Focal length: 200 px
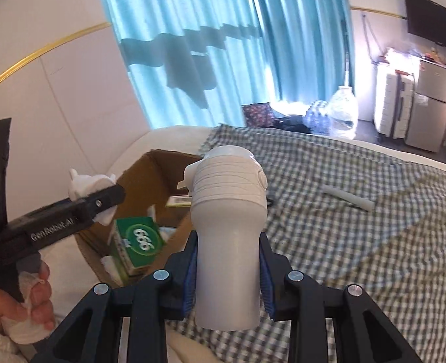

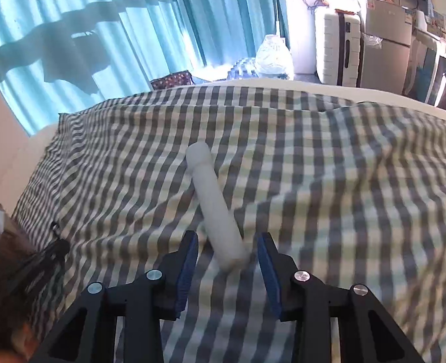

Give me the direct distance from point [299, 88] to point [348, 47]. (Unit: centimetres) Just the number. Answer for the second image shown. 125.5
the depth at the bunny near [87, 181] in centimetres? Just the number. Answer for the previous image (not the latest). 15.9
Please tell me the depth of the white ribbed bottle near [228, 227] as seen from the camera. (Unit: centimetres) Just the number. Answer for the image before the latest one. 9.5
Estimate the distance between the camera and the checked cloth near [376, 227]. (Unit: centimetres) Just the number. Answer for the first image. 31.1
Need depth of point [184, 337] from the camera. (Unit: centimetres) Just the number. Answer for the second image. 11.3
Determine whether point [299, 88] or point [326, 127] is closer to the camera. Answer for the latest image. point [326, 127]
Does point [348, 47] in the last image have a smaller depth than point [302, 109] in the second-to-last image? yes
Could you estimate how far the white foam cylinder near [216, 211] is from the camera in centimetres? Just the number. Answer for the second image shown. 15.3
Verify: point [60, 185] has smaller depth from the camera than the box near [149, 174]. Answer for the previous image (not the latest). no
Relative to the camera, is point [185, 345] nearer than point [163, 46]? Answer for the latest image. yes
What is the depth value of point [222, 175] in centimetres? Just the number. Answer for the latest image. 18.0
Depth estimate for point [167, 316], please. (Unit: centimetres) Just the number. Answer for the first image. 6.4
